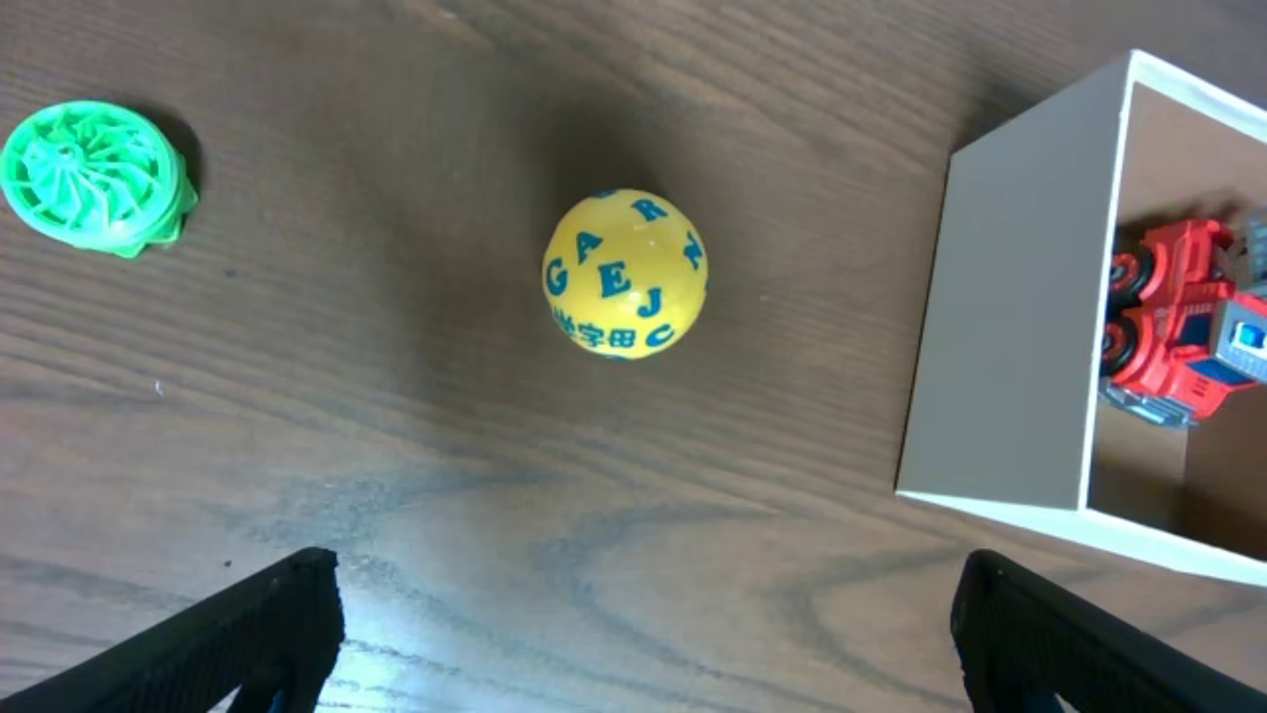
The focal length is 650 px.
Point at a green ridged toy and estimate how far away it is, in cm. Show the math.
Position in the image: (94, 181)
Edges: (66, 242), (131, 111)
Span in the image = √((131 − 66)² + (242 − 111)²) = 146 px
True span ≈ 5.2 cm
Depth = focal length × true span / span in the image = 650 × 5.2 / 146 = 23.2 cm
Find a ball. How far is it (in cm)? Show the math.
Position in the image: (626, 260)
Edges: (625, 191), (625, 357)
Span in the image = 357 − 191 = 166 px
True span ≈ 6.2 cm
Depth = focal length × true span / span in the image = 650 × 6.2 / 166 = 24.3 cm
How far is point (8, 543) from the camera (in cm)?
22.4
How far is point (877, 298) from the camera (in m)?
0.327
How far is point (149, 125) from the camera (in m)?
0.229
